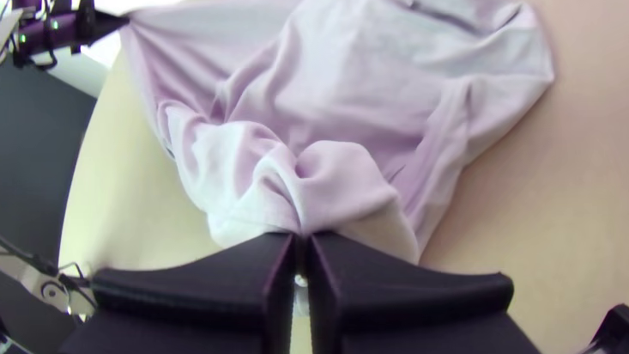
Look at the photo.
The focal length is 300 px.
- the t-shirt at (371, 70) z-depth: 0.245 m
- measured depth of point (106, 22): 0.313 m
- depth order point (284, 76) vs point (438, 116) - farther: Point (284, 76)
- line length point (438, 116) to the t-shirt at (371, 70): 0.073 m
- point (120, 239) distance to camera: 0.403 m
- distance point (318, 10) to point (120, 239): 0.451 m
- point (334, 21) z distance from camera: 0.276 m
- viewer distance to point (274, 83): 0.281 m
